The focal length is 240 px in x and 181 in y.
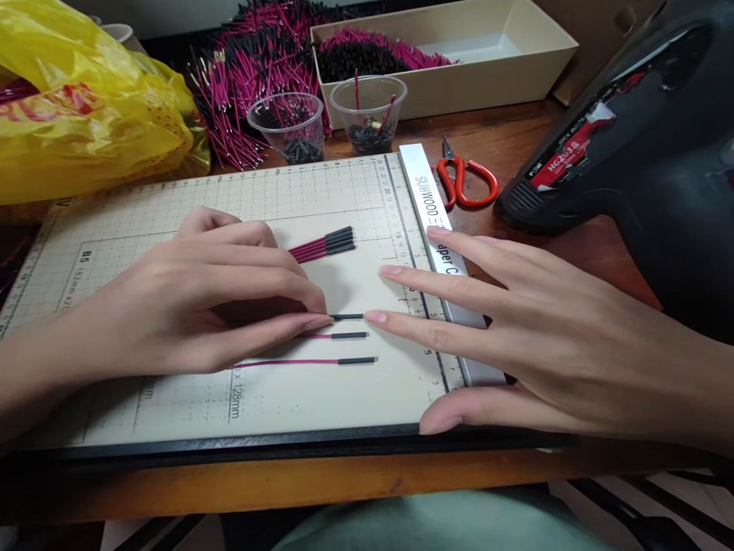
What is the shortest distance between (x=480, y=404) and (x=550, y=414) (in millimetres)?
28

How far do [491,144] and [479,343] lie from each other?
271 millimetres

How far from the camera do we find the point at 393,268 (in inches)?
5.62

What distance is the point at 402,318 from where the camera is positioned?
12.6cm

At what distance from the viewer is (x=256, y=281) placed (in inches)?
4.06

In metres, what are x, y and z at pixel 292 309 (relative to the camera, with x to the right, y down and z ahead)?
(-0.043, 0.025, 0.136)

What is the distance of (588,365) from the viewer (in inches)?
3.33

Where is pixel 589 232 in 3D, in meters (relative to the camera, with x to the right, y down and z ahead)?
(0.181, -0.046, 0.198)

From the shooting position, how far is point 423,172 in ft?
0.568

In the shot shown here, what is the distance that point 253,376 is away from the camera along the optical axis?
13.4 centimetres

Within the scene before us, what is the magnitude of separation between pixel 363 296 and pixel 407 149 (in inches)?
5.95

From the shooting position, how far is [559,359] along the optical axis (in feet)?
0.281

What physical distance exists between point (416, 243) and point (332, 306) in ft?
0.253

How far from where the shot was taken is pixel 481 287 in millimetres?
111

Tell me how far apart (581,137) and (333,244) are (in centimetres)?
14.9

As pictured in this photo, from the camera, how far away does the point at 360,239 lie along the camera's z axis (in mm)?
164

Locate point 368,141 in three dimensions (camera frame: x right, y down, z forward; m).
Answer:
(0.001, -0.171, 0.230)

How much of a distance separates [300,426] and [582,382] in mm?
129
